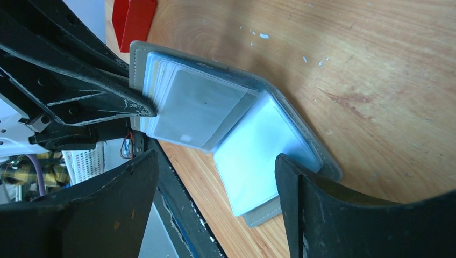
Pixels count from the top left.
how far away is the red block from the camera in this shot
Roughly is fine. Reply in plain English. Answer: Around 0.29 m.
gripper has to go right for the red block? Answer yes or no. Answer: no
